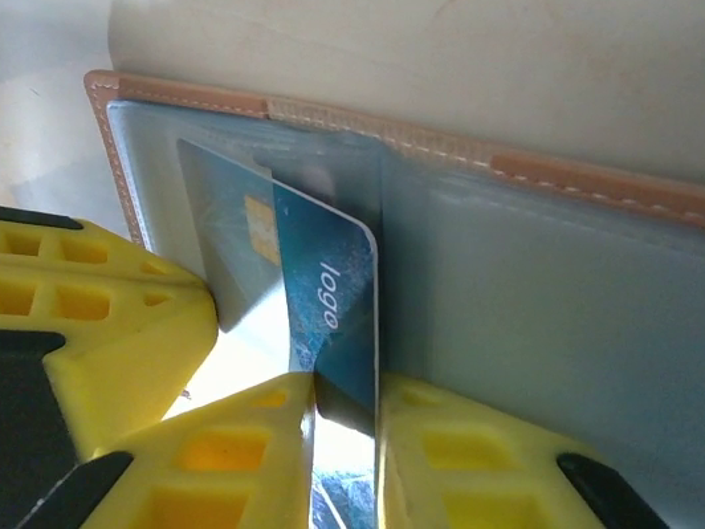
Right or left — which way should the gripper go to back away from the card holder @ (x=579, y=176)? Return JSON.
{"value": "left"}
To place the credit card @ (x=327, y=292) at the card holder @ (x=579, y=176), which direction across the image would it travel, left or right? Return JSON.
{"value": "right"}
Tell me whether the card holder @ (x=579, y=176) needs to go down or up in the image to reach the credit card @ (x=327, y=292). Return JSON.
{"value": "down"}
